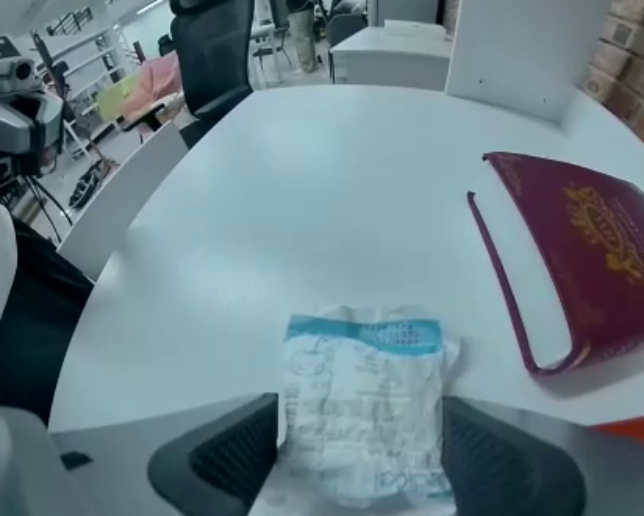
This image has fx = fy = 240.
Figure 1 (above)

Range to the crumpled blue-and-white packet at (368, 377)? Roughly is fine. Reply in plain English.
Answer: I'd say 96 mm.
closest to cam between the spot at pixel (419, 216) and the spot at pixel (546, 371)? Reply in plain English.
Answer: It's the spot at pixel (546, 371).
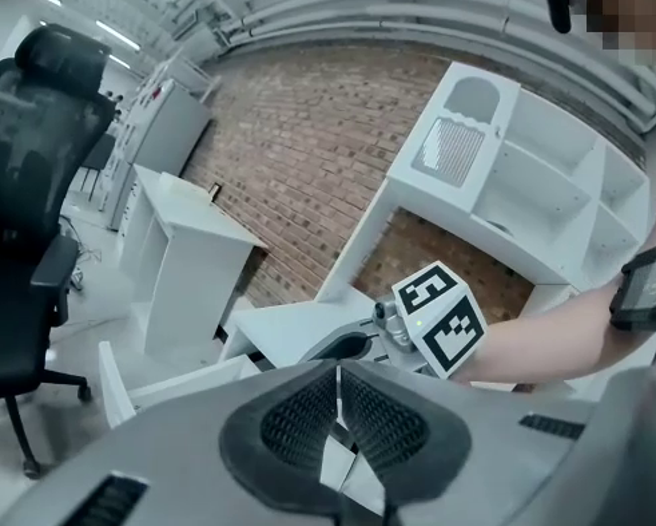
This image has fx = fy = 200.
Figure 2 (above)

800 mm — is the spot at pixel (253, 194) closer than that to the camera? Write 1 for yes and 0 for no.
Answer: 0
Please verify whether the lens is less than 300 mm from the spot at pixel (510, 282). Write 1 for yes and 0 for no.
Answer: 0
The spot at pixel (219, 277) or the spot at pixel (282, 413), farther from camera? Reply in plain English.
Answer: The spot at pixel (219, 277), it's more distant.
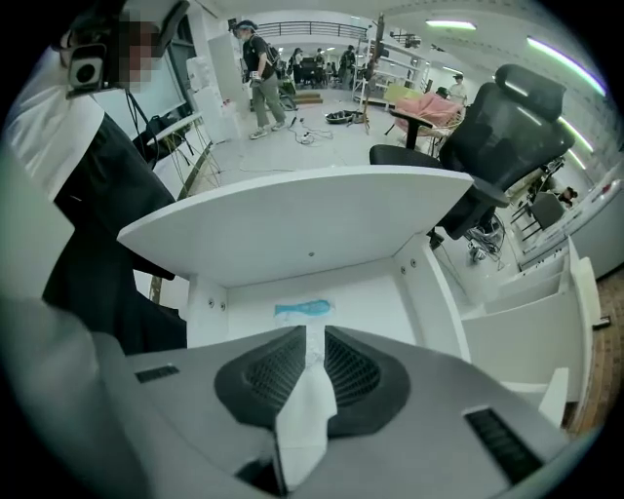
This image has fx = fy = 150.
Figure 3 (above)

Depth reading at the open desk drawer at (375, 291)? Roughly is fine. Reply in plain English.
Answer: The camera is 240 mm from the open desk drawer at (375, 291).
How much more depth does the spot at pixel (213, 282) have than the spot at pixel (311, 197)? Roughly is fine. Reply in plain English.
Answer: It's 86 mm farther away.
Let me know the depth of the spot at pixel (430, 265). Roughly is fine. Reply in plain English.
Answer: I'd estimate 180 mm.
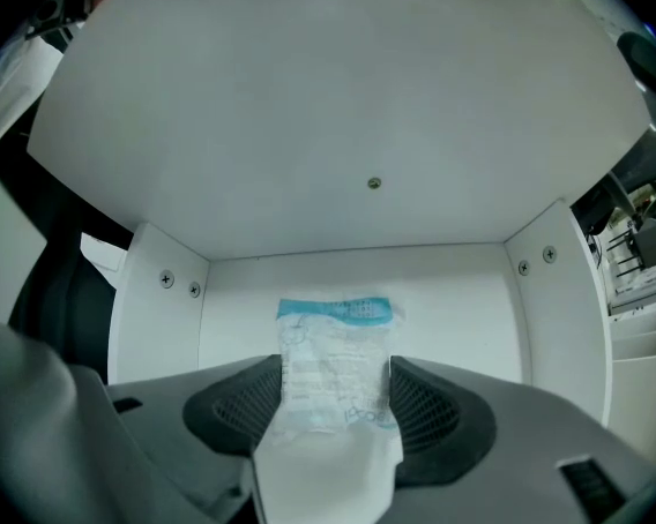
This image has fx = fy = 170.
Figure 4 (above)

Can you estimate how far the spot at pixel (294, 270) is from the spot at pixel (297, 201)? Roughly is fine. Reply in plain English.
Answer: approx 72 mm
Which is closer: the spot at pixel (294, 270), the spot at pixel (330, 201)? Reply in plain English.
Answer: The closer one is the spot at pixel (330, 201).
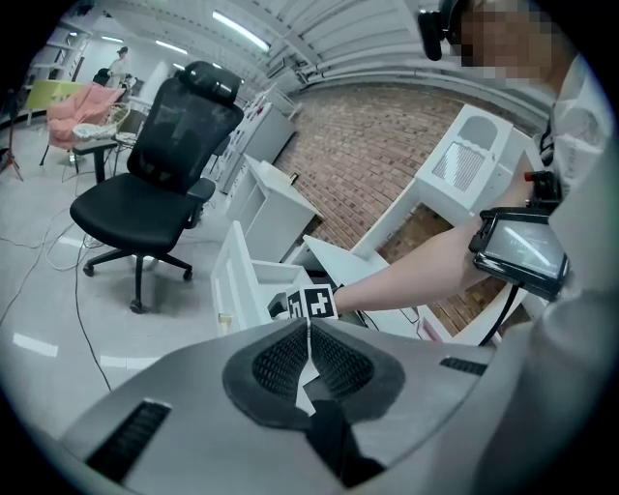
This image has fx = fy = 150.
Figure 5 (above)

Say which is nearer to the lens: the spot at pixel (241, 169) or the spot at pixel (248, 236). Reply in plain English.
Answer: The spot at pixel (248, 236) is in front.
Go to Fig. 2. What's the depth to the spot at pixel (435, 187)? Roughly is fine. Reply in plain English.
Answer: It's about 560 mm away.
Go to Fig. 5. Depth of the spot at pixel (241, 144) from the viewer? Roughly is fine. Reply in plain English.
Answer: Its depth is about 1871 mm.
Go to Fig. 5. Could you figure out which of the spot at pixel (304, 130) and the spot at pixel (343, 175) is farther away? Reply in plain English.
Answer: The spot at pixel (304, 130).
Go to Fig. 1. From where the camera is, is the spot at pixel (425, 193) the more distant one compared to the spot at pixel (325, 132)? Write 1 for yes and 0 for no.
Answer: 0
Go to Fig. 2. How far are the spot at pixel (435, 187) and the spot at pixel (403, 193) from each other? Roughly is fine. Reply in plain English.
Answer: About 143 mm.
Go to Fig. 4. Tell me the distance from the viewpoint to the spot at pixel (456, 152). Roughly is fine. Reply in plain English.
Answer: That's 66 mm.
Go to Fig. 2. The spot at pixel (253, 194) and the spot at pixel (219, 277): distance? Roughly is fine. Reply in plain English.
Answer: Best guess: 637 mm.
